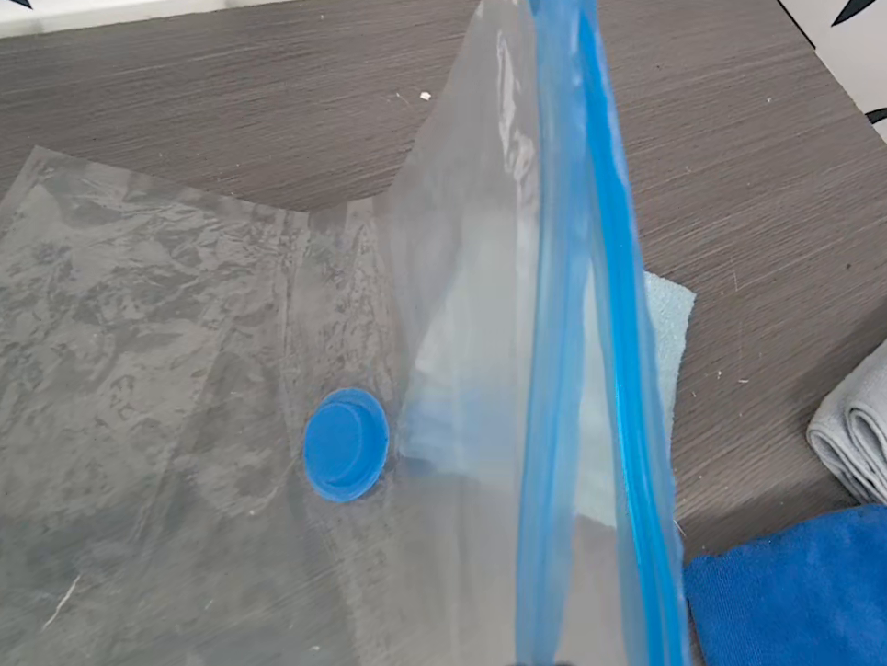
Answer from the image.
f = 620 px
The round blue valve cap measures 4.2 cm across.
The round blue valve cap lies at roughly 31.0 cm from the camera.
